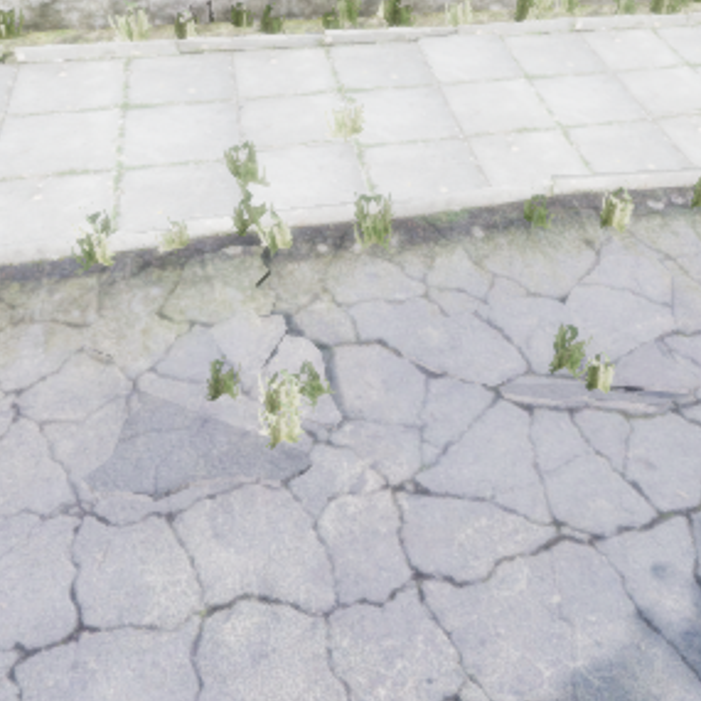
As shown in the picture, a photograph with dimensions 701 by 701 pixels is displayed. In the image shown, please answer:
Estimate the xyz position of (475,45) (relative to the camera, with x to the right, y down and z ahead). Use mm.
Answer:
(1387, -3411, 8266)

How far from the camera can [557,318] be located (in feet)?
18.1

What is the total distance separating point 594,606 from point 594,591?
0.08 m

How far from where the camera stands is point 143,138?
281 inches

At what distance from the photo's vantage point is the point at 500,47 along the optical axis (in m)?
8.24

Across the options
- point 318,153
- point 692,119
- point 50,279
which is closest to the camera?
point 50,279

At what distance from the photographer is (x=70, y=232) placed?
631 cm

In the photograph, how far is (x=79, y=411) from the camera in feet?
17.0

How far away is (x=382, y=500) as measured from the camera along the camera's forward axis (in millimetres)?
4689

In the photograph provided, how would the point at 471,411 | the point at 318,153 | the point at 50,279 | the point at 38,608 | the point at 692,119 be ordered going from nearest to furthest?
the point at 38,608 < the point at 471,411 < the point at 50,279 < the point at 318,153 < the point at 692,119

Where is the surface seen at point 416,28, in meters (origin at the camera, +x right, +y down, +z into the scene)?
(0.73, -3.61, 8.34)

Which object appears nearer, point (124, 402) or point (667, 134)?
point (124, 402)

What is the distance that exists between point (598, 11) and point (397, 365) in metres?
6.34

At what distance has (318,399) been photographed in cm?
509

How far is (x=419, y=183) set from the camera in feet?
21.8

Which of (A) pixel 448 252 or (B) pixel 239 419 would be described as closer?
(B) pixel 239 419

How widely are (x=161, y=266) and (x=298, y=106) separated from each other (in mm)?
2378

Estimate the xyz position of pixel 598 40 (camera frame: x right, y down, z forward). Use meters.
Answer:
(2.91, -3.64, 8.47)

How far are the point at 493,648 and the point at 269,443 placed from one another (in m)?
1.63

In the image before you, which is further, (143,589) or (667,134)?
(667,134)

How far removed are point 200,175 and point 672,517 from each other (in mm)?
4536

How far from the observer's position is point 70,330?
5639mm

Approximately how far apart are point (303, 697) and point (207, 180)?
4.12 meters
